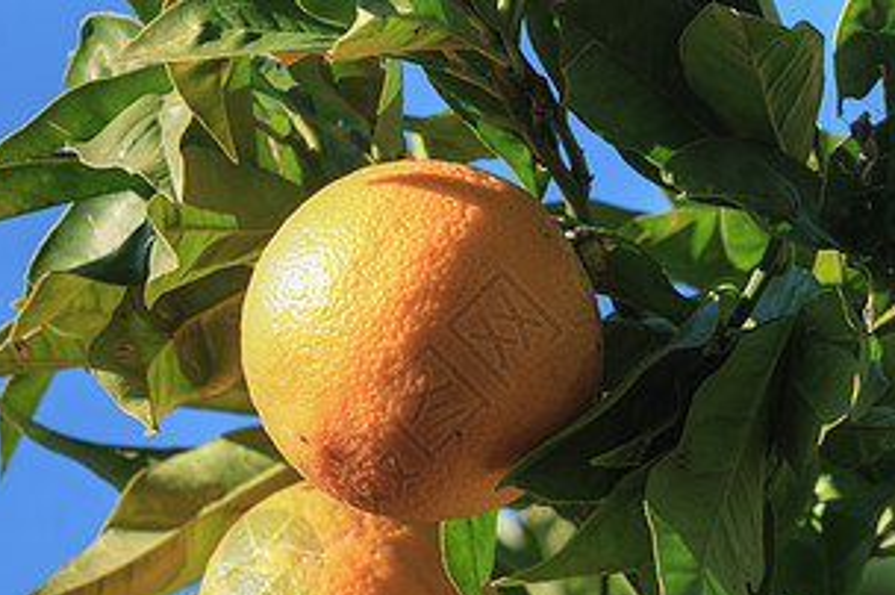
**Please work out how wide the orange at column 419, row 337 is.**
3.1 inches

**I want to know how far the green leaf at column 716, row 493 is from the camera.**
19.6 inches

